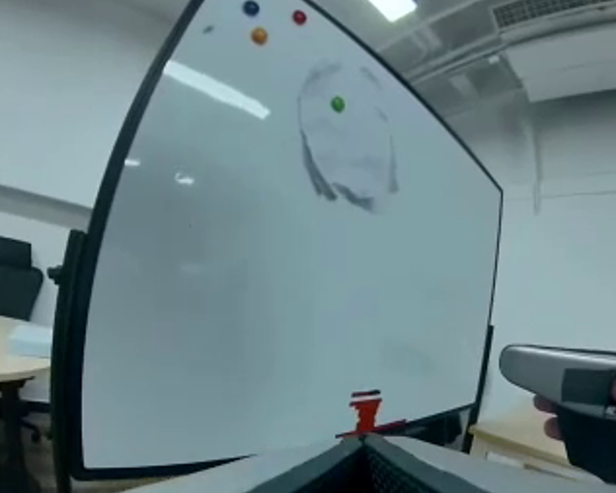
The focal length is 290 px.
Query: How far off is the spot at pixel (192, 468) from whoever took this picture? In centimeters, please. Just the number.
Result: 37.9
Query: I'm wondering how far the spot at pixel (517, 100) is from the spot at pixel (281, 145). In centimeters, please. Just the number.
Result: 262.8
Query: Checking: how far is the spot at pixel (501, 322) from my camera right now? In centimeters, please. Just the number.
Result: 176.6
Query: Which is the closer of the two, the spot at pixel (221, 375) or the spot at pixel (517, 100)?
Result: spot at pixel (221, 375)
